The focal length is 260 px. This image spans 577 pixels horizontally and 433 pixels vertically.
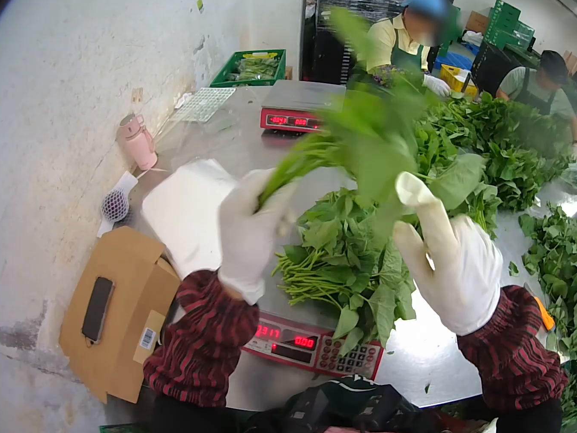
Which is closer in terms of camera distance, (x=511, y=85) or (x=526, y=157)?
(x=526, y=157)

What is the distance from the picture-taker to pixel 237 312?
25.8 cm

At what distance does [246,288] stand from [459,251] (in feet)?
0.631

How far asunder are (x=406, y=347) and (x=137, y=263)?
0.689 metres

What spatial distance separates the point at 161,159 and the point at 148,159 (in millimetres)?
64

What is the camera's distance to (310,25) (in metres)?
2.624

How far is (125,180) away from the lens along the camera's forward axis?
2.557ft

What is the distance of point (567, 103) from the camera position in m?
0.837

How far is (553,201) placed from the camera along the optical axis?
0.768m

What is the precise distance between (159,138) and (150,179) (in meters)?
0.223

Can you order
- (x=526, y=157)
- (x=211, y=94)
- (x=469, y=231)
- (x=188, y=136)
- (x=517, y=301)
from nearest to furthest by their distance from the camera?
(x=469, y=231) < (x=517, y=301) < (x=526, y=157) < (x=188, y=136) < (x=211, y=94)

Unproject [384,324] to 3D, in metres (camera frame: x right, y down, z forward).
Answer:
(0.151, 0.176, 0.382)

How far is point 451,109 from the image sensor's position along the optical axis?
103.9 centimetres

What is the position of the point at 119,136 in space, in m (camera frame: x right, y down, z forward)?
(-0.644, -0.296, 0.802)

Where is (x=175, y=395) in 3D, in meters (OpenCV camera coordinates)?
(-0.149, 0.205, 0.242)

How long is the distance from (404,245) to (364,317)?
0.312 meters

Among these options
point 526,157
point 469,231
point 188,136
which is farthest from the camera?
point 188,136

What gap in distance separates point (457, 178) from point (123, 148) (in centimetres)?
104.9

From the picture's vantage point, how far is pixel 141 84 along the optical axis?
876mm

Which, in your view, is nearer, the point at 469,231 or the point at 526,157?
the point at 469,231

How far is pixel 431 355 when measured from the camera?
1.650 ft

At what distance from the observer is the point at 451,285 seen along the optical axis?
0.150m
